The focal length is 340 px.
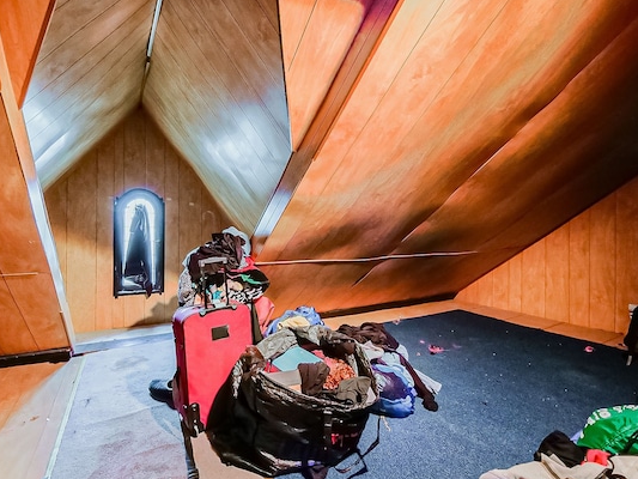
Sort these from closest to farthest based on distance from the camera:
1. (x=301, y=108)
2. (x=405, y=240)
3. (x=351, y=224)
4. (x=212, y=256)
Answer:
(x=301, y=108) → (x=212, y=256) → (x=351, y=224) → (x=405, y=240)

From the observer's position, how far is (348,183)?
2.28 meters

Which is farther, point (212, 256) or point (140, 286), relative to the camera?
point (140, 286)

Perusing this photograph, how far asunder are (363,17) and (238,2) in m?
0.60

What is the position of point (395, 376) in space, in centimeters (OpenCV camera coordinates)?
(44, 80, 210)

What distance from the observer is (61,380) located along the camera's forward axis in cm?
226

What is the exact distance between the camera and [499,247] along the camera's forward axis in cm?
404

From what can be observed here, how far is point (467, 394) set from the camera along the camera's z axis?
2.24m

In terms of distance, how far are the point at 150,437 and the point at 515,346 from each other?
2.92 metres

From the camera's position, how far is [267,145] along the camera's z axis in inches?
88.4

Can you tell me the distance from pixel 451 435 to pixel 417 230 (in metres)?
1.77

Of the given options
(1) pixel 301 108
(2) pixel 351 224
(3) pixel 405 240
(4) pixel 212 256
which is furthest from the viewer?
(3) pixel 405 240

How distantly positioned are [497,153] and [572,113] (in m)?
0.53

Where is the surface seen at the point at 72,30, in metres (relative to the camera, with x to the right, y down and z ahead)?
(-1.20, -1.01, 1.51)

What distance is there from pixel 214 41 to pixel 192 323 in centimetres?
158

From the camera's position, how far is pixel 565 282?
12.8ft

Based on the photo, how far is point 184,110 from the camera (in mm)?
2918

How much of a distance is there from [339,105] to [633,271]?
11.4ft

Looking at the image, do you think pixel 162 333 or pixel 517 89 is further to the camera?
pixel 162 333

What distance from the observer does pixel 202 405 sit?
1656 mm

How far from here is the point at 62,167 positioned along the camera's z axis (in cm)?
315

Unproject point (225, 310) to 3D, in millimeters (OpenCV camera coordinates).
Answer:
(-480, 358, 1721)
